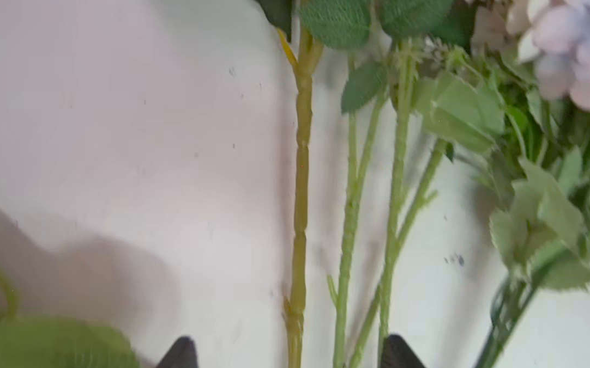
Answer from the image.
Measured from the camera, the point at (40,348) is 13.7 cm away.
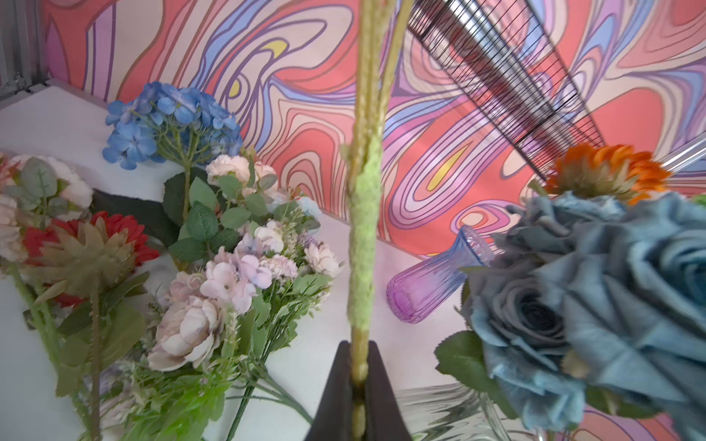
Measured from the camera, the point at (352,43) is 43.3 cm away.
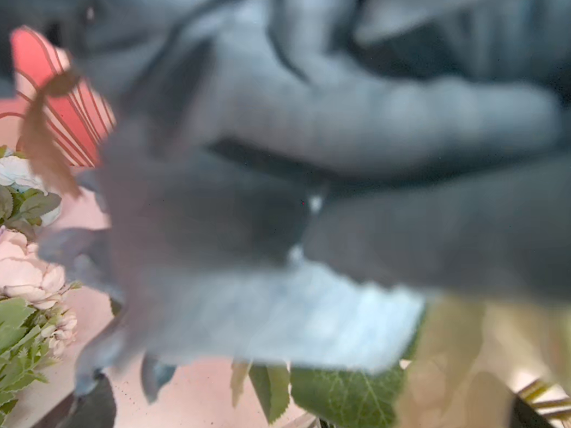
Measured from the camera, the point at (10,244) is 25.0 cm away.
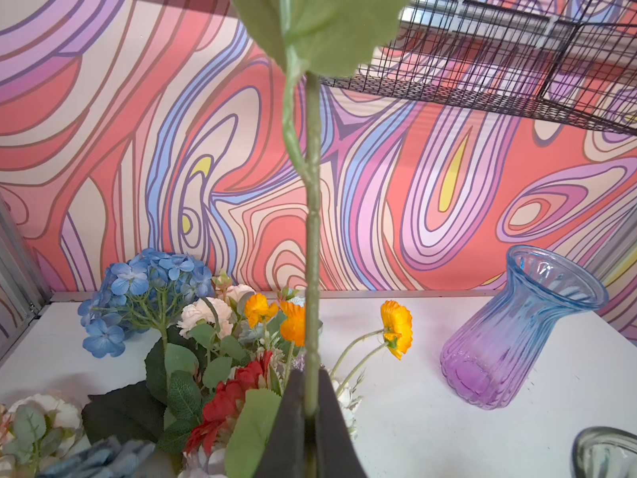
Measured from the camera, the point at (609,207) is 60.1 cm away.
